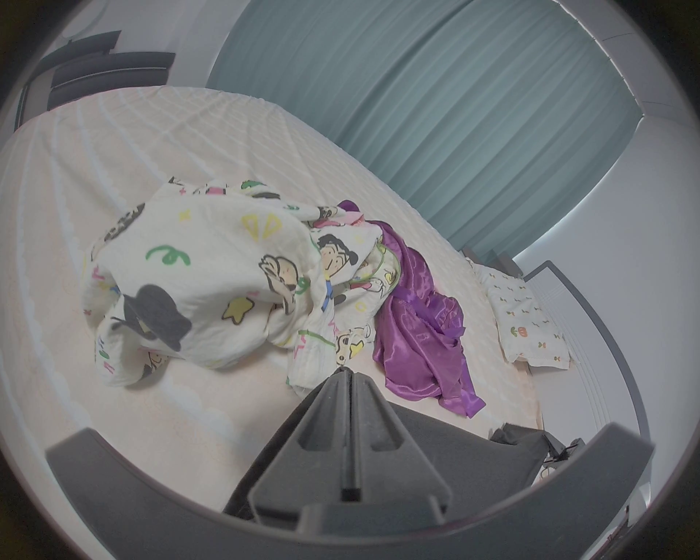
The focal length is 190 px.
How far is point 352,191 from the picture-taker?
1.825 feet

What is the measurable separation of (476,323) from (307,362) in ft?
1.99

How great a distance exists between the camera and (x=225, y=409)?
11.4cm

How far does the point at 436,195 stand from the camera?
49.93 inches

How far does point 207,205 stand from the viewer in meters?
0.08

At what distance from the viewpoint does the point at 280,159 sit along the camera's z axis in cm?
41.6

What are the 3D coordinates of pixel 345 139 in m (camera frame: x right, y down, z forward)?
(-0.027, -1.053, 1.216)

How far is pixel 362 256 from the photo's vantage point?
0.19m

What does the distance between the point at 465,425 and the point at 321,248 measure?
364mm

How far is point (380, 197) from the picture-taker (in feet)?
2.37

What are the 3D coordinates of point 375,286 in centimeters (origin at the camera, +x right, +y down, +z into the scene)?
(3.0, 0.6, 21.2)

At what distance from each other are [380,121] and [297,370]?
1.54 meters

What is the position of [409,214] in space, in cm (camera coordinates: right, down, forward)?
(27.6, -30.0, 82.2)

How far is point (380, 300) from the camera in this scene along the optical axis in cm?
23.0

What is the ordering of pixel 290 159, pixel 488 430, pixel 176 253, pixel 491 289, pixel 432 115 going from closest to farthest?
1. pixel 176 253
2. pixel 488 430
3. pixel 290 159
4. pixel 491 289
5. pixel 432 115

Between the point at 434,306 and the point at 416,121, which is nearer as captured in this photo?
the point at 434,306

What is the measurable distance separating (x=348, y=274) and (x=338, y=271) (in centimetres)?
1.2

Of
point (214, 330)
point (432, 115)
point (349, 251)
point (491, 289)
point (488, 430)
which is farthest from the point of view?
point (432, 115)

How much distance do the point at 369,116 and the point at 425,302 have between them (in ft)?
4.72

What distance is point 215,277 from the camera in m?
0.08

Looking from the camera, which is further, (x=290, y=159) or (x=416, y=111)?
(x=416, y=111)

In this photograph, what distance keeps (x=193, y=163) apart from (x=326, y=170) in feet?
1.31

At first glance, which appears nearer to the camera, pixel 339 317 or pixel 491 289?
pixel 339 317
